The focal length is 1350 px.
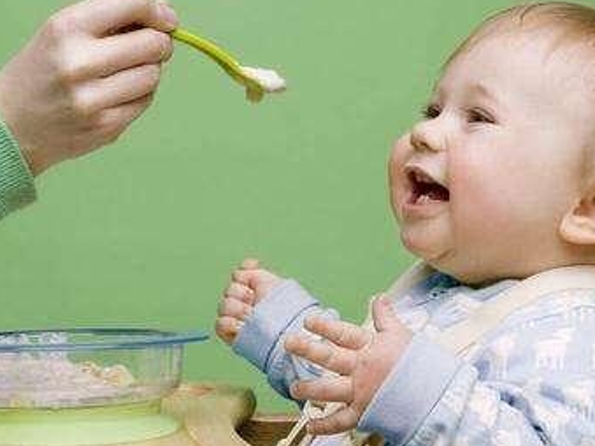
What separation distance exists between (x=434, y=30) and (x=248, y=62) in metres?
0.21

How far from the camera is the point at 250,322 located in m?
1.02

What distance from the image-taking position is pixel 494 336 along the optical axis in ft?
2.88

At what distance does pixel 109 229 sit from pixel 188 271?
0.10 meters

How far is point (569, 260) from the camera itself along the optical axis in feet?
3.09

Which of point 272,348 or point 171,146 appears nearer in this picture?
point 272,348

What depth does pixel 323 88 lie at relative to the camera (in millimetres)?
1515

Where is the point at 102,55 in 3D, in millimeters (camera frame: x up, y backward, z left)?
(102, -823, 119)

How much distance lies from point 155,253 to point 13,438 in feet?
2.42

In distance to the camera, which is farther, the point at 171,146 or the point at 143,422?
the point at 171,146

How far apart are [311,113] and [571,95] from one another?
614 millimetres

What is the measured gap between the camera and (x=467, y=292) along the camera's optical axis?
965 millimetres

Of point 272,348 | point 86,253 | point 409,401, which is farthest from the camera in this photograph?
point 86,253

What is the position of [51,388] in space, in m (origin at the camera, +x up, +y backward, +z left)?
(-0.10, -0.80, 0.15)

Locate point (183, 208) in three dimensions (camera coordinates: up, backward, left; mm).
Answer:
(17, -1513, 128)

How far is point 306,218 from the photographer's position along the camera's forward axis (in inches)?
60.1

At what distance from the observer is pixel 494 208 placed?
36.1 inches

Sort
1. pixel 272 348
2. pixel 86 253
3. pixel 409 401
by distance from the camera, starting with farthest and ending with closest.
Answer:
pixel 86 253
pixel 272 348
pixel 409 401

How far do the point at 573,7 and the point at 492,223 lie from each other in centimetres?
18

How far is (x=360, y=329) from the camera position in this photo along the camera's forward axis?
81 centimetres

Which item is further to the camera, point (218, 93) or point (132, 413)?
point (218, 93)

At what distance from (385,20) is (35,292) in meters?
0.49

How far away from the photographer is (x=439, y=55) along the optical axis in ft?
5.02
